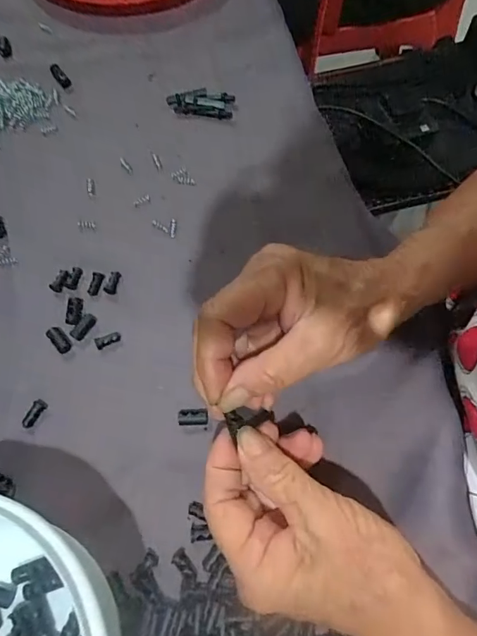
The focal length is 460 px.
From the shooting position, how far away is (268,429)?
0.243 m

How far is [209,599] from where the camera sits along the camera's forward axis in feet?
0.818

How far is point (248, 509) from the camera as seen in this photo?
0.221 meters

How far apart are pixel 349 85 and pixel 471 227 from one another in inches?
16.02

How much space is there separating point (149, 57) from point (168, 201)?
0.516 feet

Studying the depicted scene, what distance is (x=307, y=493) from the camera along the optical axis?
20.9 cm

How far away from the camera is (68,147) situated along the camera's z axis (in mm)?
380

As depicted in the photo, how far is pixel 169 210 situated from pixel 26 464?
20.2 centimetres

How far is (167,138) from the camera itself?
14.95 inches

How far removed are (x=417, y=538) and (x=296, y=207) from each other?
244 millimetres

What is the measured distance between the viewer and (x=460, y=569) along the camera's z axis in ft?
0.791

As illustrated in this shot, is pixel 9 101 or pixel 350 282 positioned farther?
pixel 9 101

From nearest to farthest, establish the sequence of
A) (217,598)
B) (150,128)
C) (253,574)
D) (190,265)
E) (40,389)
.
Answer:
1. (253,574)
2. (217,598)
3. (40,389)
4. (190,265)
5. (150,128)

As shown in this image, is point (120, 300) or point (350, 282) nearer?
point (350, 282)

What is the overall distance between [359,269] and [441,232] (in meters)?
0.069

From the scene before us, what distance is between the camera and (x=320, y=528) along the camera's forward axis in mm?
200

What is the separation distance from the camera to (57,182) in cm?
36.7

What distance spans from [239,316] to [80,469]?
0.487 feet

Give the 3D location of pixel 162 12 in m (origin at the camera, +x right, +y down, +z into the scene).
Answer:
(-0.071, -0.286, 0.427)

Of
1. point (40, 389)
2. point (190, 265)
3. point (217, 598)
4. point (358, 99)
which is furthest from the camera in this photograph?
point (358, 99)

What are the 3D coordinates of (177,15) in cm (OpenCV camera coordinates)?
(-5.7, -28.4, 42.8)

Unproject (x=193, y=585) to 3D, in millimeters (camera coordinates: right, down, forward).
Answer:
(-25, 148, 253)
